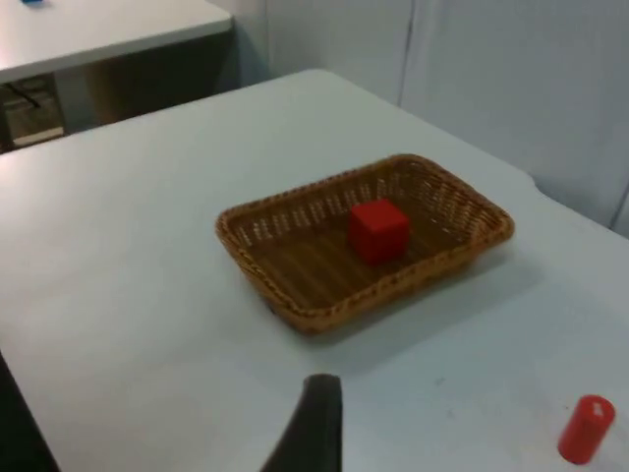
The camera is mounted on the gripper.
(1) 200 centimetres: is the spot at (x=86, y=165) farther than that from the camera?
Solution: Nope.
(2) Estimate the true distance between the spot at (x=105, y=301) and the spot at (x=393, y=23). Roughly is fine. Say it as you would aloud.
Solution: Sixty-three centimetres.
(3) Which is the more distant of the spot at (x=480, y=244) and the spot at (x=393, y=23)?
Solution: The spot at (x=393, y=23).
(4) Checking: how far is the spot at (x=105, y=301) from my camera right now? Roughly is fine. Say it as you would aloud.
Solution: Sixty-three centimetres.
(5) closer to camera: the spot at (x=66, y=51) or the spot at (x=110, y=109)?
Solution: The spot at (x=66, y=51).
